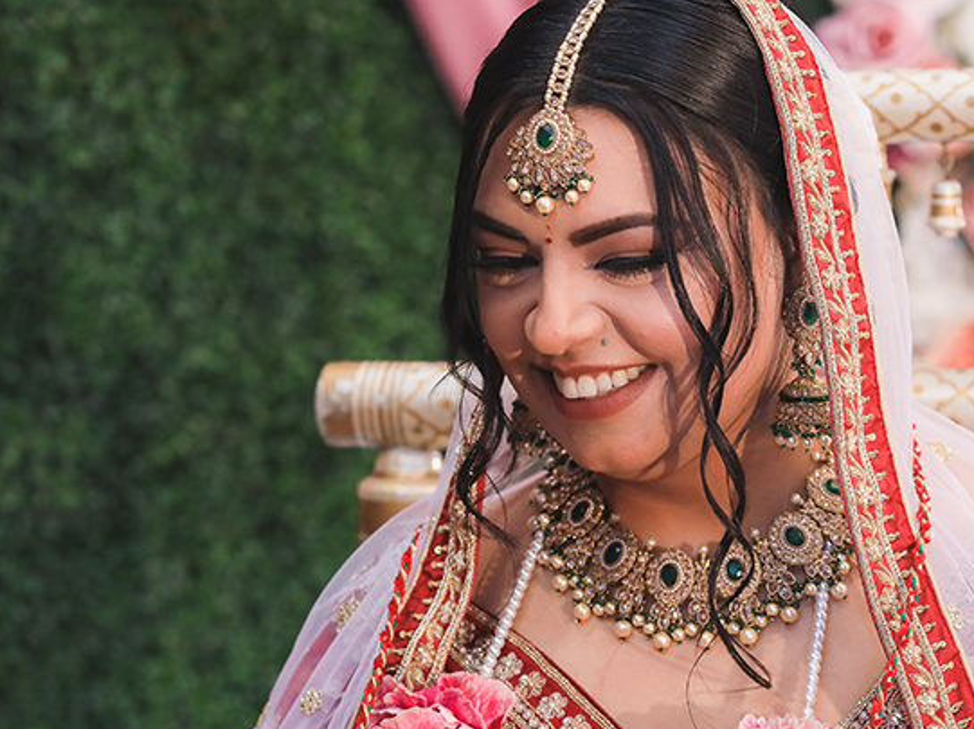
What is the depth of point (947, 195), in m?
1.98
